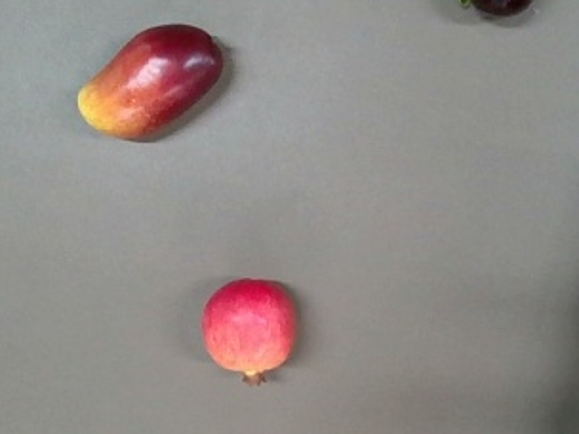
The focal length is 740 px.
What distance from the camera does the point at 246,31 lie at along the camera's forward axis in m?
0.634

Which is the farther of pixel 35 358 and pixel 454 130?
pixel 35 358

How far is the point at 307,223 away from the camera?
2.087 ft

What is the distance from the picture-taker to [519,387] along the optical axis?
62.6cm

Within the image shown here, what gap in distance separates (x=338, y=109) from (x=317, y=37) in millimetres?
60

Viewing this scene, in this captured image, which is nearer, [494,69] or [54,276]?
[494,69]

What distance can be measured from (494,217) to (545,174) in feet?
0.180

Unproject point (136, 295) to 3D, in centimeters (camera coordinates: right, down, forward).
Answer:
(-13.5, 7.1, 65.5)

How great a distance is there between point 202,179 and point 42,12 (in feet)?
0.628

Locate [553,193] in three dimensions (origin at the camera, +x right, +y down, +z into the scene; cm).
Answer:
(22.0, -1.9, 61.6)

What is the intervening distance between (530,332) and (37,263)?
0.437 metres

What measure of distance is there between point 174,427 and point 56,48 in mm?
343

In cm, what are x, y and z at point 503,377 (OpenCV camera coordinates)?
(18.7, 14.0, 62.7)

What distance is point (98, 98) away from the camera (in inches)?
23.69

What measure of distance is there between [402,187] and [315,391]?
0.193 metres

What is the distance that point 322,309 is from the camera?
2.094 feet

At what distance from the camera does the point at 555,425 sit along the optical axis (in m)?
0.625

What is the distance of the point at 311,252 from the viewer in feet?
2.090

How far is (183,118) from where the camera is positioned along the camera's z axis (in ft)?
2.107

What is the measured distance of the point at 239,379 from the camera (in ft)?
2.132

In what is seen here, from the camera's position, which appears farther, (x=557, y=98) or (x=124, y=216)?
(x=124, y=216)
